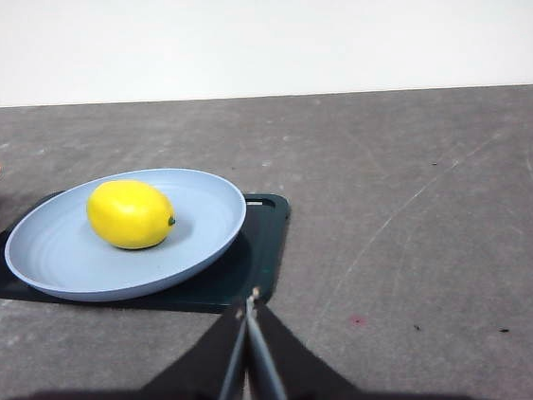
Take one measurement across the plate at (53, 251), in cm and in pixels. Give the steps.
True span ≈ 19.0 cm
Edge pixels: (7, 262), (245, 209)
Span in pixels = sqrt((245 - 7)^2 + (262 - 209)^2) = 244 px
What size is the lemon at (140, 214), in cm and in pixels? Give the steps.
True span ≈ 7.1 cm
Edge pixels: (87, 214), (173, 214)
Span in pixels = 173 - 87 = 86 px
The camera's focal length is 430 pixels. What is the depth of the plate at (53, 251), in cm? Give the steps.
Distance from the camera = focal length * true span / span in pixels = 430 * 19.0 / 244 = 33.5 cm
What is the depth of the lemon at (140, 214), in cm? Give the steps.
Distance from the camera = focal length * true span / span in pixels = 430 * 7.1 / 86 = 35.5 cm
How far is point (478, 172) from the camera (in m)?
0.450
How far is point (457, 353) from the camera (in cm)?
26.1
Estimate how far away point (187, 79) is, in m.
0.760
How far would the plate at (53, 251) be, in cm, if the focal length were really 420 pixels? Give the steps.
Distance from the camera = focal length * true span / span in pixels = 420 * 19.0 / 244 = 32.7 cm
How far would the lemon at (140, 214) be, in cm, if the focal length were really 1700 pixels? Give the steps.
Distance from the camera = focal length * true span / span in pixels = 1700 * 7.1 / 86 = 140.3 cm
